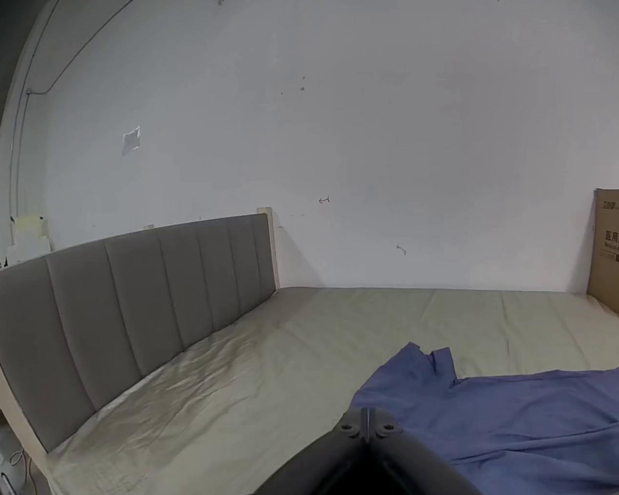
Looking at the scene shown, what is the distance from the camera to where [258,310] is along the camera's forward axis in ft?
3.327

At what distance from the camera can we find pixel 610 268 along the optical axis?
633mm

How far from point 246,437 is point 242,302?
0.659 metres

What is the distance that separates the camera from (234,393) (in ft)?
1.652

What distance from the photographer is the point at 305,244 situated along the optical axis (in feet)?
4.164

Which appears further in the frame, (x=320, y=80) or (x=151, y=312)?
(x=320, y=80)

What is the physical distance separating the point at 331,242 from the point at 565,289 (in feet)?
3.617

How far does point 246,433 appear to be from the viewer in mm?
386

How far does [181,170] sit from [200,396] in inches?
53.27

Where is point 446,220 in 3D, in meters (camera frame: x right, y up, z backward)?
(0.549, 0.124, -1.023)

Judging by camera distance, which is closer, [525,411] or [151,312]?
[525,411]

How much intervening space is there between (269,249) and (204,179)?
0.587 meters

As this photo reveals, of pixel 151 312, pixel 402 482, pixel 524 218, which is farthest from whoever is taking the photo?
pixel 524 218

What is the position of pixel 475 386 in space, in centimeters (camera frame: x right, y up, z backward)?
(30.0, -25.4, -39.4)

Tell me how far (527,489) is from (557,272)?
1.075 meters

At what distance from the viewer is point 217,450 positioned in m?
0.346

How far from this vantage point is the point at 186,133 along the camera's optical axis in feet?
4.763

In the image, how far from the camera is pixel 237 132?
1324mm

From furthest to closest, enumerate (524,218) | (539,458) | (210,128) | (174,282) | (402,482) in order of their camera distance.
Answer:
(210,128), (524,218), (174,282), (539,458), (402,482)

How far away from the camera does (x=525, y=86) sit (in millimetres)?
793

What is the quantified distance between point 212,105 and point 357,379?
1500mm

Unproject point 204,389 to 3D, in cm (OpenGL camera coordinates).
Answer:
(-24.1, -29.2, -52.3)

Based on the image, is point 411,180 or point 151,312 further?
point 411,180
